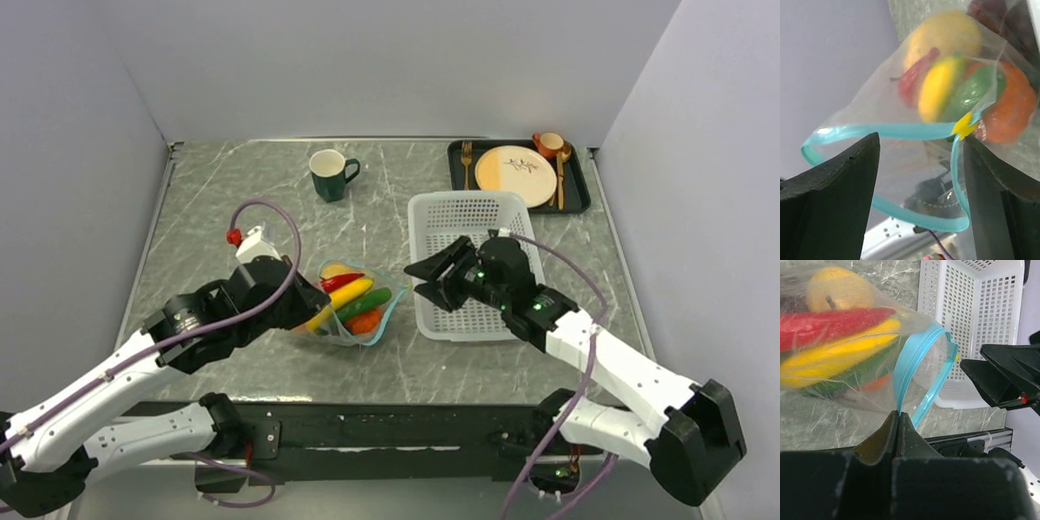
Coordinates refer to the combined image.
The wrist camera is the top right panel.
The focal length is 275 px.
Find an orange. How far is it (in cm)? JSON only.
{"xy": [1013, 105], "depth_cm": 24.2}
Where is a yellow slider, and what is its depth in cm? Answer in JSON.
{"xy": [964, 125], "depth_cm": 17.0}
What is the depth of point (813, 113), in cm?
71.5
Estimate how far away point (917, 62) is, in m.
0.27
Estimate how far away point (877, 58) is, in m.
0.76
